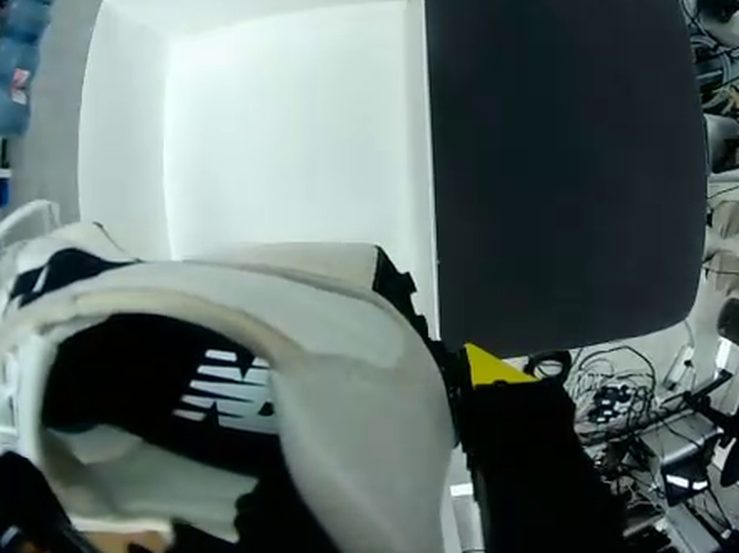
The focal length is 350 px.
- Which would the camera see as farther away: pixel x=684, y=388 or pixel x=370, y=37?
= pixel x=684, y=388
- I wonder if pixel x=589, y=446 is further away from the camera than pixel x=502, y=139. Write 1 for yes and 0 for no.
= 1
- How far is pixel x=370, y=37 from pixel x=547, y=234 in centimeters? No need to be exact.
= 28
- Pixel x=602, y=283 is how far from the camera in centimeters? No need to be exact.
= 34
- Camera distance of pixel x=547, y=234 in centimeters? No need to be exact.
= 33
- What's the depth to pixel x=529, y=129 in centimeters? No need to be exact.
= 31
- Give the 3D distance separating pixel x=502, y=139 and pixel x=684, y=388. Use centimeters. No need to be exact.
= 177
